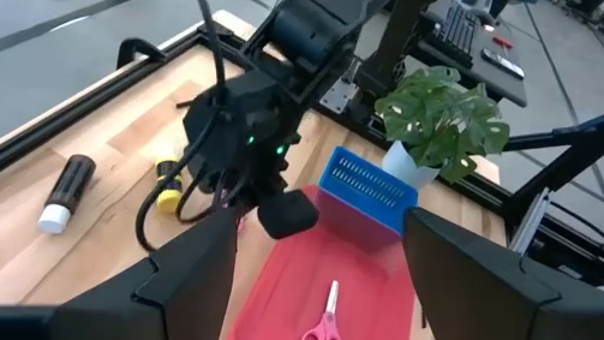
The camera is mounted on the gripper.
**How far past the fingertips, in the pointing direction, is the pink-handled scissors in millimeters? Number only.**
270

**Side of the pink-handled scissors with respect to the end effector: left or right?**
right

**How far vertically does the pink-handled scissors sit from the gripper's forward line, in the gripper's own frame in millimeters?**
down: 306

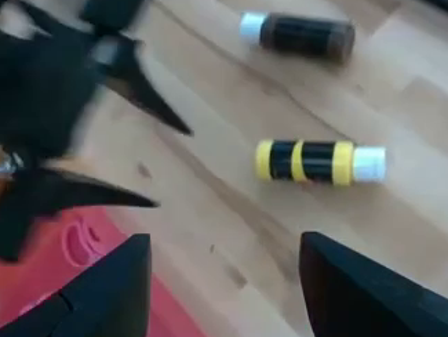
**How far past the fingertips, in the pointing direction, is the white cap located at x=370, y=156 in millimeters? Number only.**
225

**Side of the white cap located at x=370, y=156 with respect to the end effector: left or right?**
right

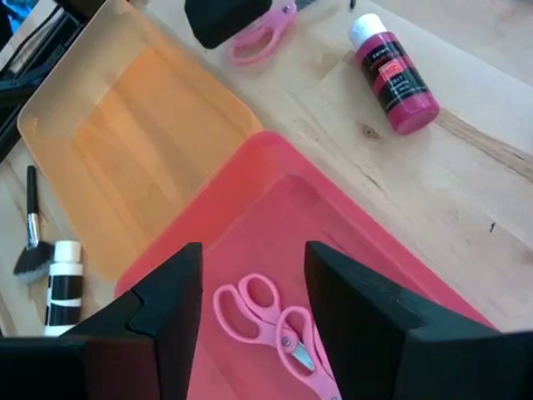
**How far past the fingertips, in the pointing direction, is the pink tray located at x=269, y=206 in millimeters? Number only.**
200

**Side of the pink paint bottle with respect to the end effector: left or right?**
right

